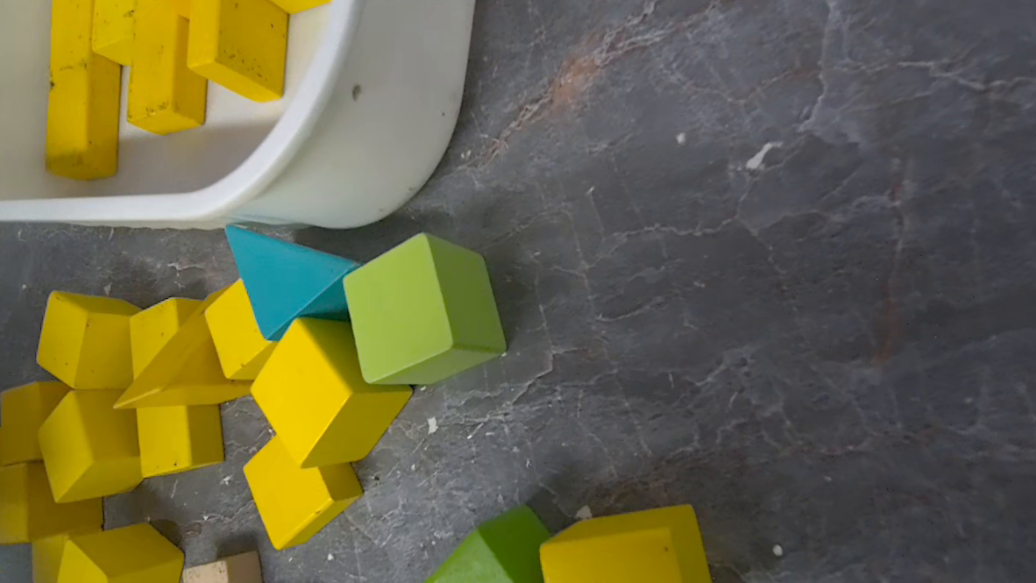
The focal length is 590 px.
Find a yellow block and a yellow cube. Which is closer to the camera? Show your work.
Yellow block: pixel (119, 570), depth: about 21.5 cm
Yellow cube: pixel (329, 413), depth: about 16.4 cm
Depths: 16.4 < 21.5
Answer: yellow cube
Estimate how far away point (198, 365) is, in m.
0.19
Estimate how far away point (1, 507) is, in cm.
24.6
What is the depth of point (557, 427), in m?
0.16
